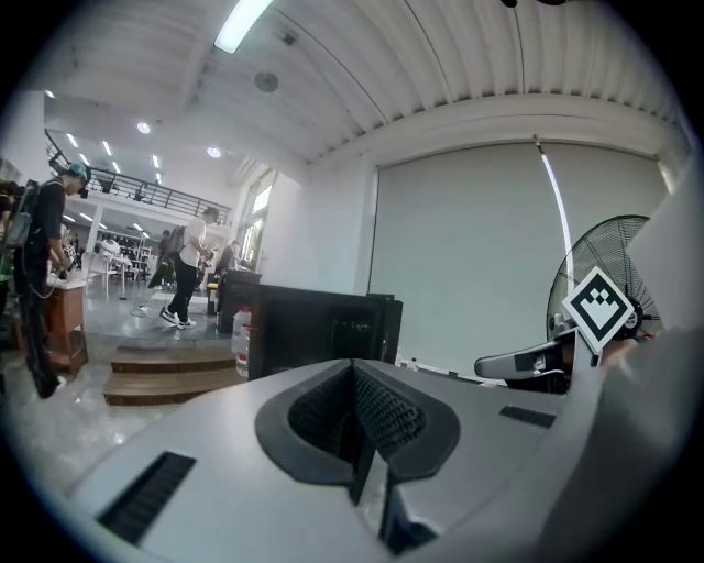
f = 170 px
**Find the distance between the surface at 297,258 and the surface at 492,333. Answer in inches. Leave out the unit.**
104.3

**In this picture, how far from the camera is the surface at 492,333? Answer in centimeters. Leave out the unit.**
114.4

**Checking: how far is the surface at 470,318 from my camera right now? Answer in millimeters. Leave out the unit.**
1277

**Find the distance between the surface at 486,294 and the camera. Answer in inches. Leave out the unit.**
48.1

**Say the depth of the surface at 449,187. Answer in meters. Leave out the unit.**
1.526

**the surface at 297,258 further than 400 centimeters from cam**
no

